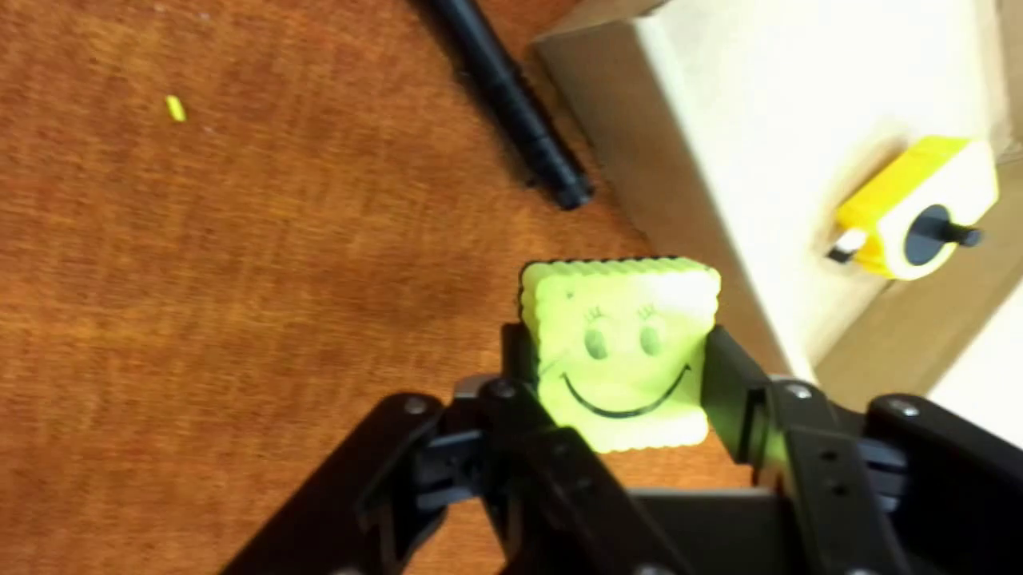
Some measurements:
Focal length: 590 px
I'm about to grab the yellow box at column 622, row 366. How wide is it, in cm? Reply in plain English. Around 4.5 centimetres, I'd say.
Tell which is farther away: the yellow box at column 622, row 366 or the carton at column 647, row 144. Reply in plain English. That would be the carton.
